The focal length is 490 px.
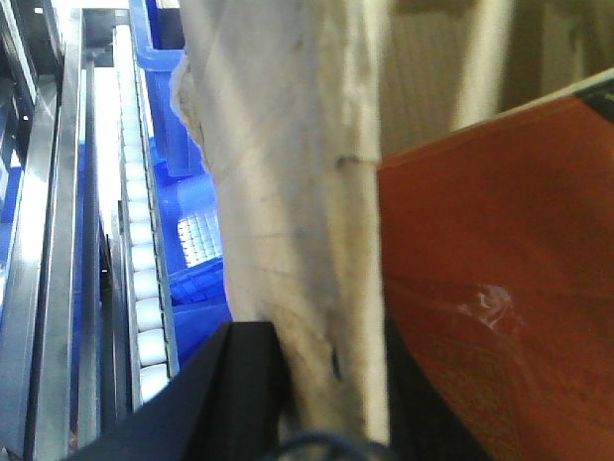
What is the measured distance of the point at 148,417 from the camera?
0.074 m

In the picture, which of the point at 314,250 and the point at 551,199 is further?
the point at 551,199

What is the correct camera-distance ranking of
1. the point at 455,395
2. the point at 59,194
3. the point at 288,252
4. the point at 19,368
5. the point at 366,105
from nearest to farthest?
the point at 366,105 → the point at 288,252 → the point at 455,395 → the point at 19,368 → the point at 59,194

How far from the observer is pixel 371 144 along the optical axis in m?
0.072

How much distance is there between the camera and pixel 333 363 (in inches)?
3.11

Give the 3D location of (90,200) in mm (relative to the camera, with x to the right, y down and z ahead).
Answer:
(-233, -32, 525)

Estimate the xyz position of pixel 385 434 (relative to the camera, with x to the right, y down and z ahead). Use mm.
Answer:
(11, 29, 72)

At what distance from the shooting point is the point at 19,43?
0.657m

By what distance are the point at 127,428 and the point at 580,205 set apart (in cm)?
12.1

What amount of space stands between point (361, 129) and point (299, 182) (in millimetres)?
20

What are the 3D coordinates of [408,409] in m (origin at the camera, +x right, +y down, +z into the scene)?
(0.015, 0.026, 0.074)

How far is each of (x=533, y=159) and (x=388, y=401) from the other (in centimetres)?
9.3

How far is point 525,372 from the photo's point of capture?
16.2 cm

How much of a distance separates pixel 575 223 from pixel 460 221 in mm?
40

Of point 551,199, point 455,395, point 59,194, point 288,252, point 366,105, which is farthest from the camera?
point 59,194

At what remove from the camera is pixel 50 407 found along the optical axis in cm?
35.7

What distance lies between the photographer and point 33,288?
430mm

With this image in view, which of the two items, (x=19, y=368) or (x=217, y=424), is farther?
(x=19, y=368)

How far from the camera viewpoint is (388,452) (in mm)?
70

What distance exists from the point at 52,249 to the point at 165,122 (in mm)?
195

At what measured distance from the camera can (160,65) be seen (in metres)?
0.539

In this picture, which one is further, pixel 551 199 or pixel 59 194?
pixel 59 194

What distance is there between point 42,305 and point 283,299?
1.262 ft
